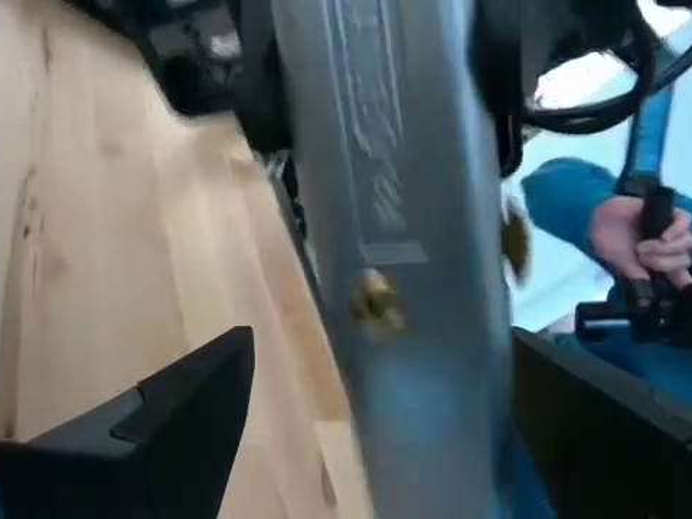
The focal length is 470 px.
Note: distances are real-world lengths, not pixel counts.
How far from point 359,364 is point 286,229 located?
0.385m

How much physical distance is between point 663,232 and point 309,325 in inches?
14.83

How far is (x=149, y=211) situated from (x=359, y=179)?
0.284 metres

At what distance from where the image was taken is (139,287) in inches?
10.76

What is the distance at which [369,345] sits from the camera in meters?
0.082

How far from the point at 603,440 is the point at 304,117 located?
0.067 m

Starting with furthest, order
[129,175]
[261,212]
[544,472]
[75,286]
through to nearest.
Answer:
1. [261,212]
2. [129,175]
3. [75,286]
4. [544,472]

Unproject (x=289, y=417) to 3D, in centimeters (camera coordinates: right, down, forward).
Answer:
(-3.8, 10.4, 30.6)

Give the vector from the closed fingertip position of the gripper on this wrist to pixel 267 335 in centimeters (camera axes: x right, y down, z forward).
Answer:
(-6.4, 3.6, 23.1)

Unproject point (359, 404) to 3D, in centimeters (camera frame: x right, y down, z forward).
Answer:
(0.2, 2.7, 8.6)

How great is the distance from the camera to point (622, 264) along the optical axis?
0.514m

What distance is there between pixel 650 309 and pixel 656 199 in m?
0.114

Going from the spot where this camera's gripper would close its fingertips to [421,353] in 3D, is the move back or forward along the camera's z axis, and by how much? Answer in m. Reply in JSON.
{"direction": "back", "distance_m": 0.029}

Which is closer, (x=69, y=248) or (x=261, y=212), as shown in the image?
(x=69, y=248)

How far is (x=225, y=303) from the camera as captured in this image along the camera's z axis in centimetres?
32.6

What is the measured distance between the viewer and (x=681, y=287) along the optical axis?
0.488 m

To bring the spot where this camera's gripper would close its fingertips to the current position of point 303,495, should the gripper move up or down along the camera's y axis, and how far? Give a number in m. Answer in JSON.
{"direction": "down", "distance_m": 0.121}

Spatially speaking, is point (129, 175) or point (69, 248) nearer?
point (69, 248)

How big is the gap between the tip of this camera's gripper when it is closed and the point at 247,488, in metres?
0.184

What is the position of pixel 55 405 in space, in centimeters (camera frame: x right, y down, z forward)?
(-12.7, 6.4, 19.8)

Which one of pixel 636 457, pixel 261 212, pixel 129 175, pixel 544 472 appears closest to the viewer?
pixel 636 457

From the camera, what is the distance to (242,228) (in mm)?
401

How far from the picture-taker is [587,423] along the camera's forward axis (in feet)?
0.238

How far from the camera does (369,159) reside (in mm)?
74

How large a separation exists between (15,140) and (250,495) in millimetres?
244

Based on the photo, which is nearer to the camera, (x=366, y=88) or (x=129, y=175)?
(x=366, y=88)

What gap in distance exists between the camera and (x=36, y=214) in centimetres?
24.7
